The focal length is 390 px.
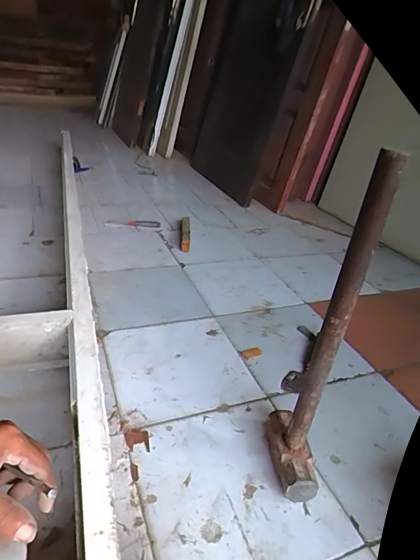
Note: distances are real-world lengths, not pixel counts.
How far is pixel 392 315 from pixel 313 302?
0.260m

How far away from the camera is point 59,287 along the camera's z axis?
44.54 inches

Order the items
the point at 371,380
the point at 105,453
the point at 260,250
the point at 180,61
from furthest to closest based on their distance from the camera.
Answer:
the point at 180,61 → the point at 260,250 → the point at 371,380 → the point at 105,453

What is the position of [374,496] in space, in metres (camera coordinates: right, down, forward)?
(0.285, 0.375, 0.672)

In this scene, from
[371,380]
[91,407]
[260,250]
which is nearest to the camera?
[91,407]

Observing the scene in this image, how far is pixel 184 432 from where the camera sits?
29.55 inches

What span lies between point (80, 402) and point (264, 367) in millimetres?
470

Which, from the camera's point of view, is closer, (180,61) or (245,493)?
(245,493)

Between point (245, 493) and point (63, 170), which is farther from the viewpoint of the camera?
point (63, 170)

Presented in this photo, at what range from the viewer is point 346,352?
1.008 metres

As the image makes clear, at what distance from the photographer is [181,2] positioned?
83.82 inches

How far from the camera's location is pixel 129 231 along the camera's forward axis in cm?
154.4

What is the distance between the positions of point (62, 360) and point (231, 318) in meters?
0.466

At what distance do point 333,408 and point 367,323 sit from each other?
0.453 m

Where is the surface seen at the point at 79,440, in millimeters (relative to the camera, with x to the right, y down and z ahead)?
(-188, 231, 558)

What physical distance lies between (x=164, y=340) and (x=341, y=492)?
512 millimetres

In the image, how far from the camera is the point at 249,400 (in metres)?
0.838

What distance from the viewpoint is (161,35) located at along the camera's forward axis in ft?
7.493

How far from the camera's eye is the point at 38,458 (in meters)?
0.373

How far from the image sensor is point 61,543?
0.570m

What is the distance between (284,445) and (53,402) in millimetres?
449

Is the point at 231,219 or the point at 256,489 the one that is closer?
the point at 256,489

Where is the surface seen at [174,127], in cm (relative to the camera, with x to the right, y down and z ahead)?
(-24.5, -103.7, 264.5)
